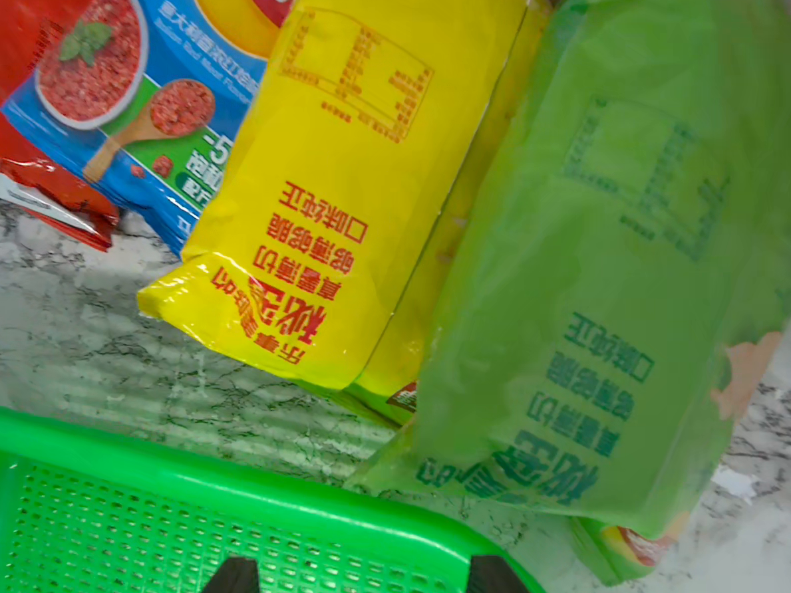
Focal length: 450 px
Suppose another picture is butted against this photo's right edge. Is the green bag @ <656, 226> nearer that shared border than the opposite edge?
Yes
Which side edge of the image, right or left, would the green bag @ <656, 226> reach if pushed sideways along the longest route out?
Left
